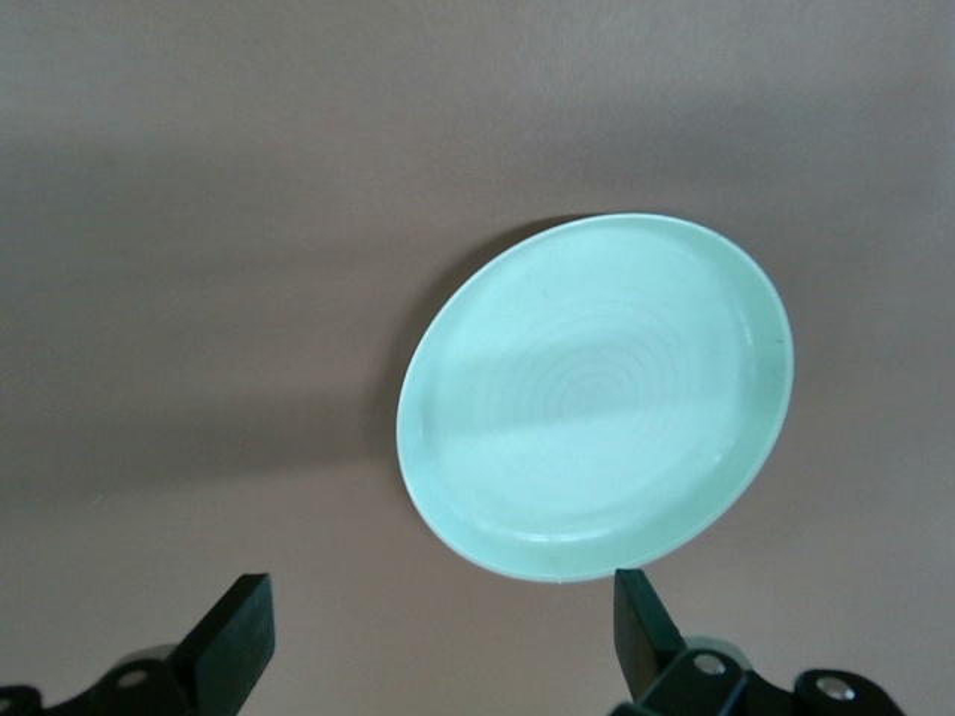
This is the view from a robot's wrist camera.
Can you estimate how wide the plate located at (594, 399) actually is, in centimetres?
19 cm

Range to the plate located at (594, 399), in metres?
0.28 m

